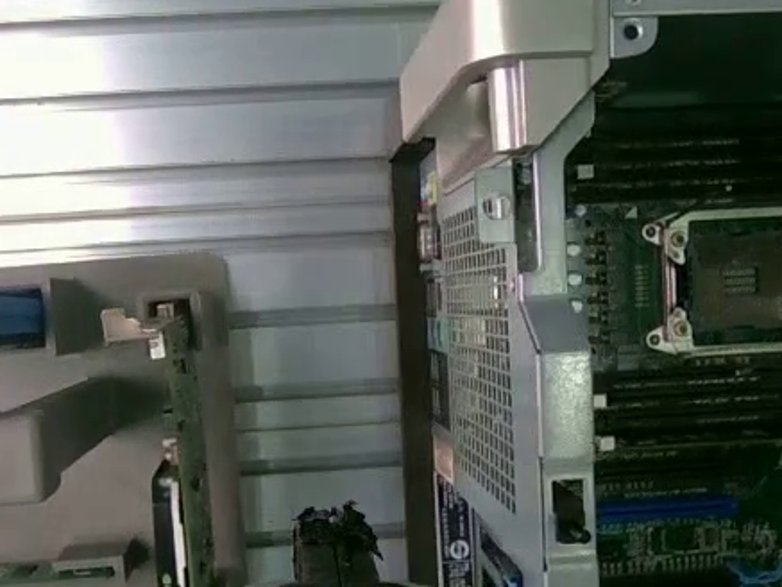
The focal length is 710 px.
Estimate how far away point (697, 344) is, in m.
0.365
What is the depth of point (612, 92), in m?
0.336
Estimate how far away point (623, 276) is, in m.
0.362
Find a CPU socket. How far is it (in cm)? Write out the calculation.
Pixel: (741, 267)
Edges: (733, 209), (739, 350)
Apparent size = sqrt((739 - 733)^2 + (350 - 209)^2) = 141 px
Actual size ≈ 7.4 cm
Distance from the camera = focal length * actual size / apparent size = 710 * 7.4 / 141 = 37.3 cm
